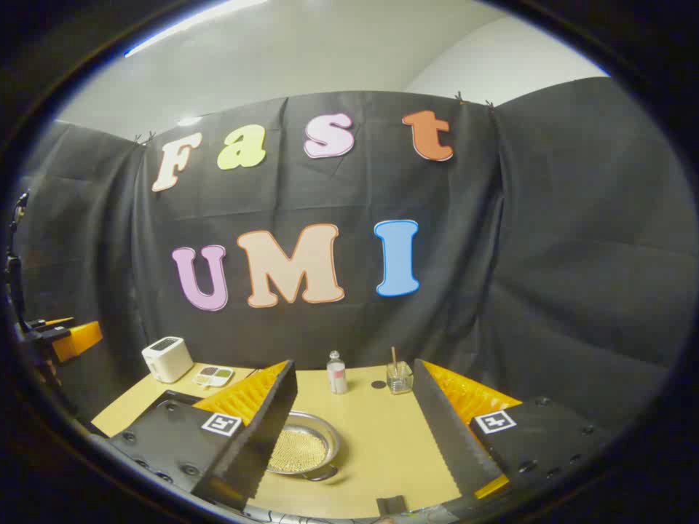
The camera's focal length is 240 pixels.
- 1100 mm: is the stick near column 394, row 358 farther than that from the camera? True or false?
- false
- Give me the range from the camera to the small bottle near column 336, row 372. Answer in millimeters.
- 671 mm
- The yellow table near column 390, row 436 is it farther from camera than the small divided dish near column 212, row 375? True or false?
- false
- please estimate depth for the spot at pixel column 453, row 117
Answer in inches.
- 30.0 in
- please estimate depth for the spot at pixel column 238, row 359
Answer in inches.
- 33.1 in
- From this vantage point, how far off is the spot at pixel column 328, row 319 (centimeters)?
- 83.3 cm
